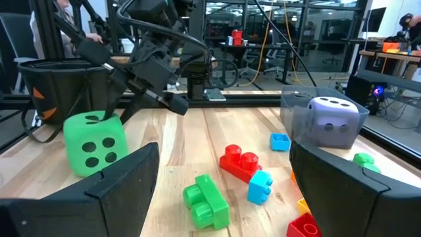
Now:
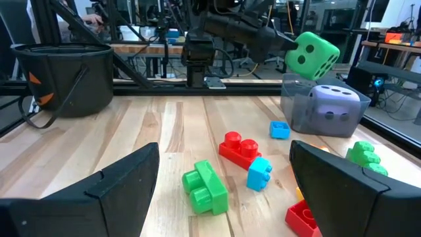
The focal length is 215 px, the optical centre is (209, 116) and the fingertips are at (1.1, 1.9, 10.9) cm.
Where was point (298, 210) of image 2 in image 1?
[299, 225]
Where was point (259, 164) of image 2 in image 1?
[259, 177]
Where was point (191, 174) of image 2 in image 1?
[191, 188]
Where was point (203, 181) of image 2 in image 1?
[204, 196]
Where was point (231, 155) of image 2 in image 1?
[232, 168]
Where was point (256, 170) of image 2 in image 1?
[257, 184]
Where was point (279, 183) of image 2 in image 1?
[280, 196]
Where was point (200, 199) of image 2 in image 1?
[201, 213]
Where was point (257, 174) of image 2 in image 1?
[258, 187]
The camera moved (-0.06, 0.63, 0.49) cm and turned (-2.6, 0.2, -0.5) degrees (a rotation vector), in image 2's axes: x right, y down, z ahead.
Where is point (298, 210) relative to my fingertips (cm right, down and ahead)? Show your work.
Match in image 1: (299, 225)
Lens distortion: small
Without the rotation = (299, 225) rotated by (2.6, -0.2, 0.5) degrees = (295, 214)
Shift in y = 214 − 210 = 4 px, too small to triangulate
Depth by eye ≈ 23.9 cm
Right of the camera ≈ 10.0 cm
Down from the camera ≈ 10.6 cm
Offset = (right, down, depth) − fingertips = (10.0, 10.6, 23.9) − (1.1, 1.9, 10.9) = (8.9, 8.7, 13.0) cm
Would closing now pinch that exact spot? no
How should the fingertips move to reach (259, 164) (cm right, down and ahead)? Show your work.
Match in image 1: (259, 177)
Lens distortion: small
Without the rotation = (259, 177) rotated by (2.6, -0.2, 0.5) degrees = (257, 167)
Shift in y = 167 − 164 = 3 px, too small to triangulate
Depth by eye ≈ 28.9 cm
Right of the camera = (x − centre x) × depth / focal length = (259 − 209) × 28.9 / 215 = 6.7 cm
Down from the camera = (y − centre y) × depth / focal length = (164 − 116) × 28.9 / 215 = 6.5 cm
Offset = (right, down, depth) − fingertips = (6.7, 6.5, 28.9) − (1.1, 1.9, 10.9) = (5.6, 4.6, 18.0) cm
Would closing now pinch that exact spot? no
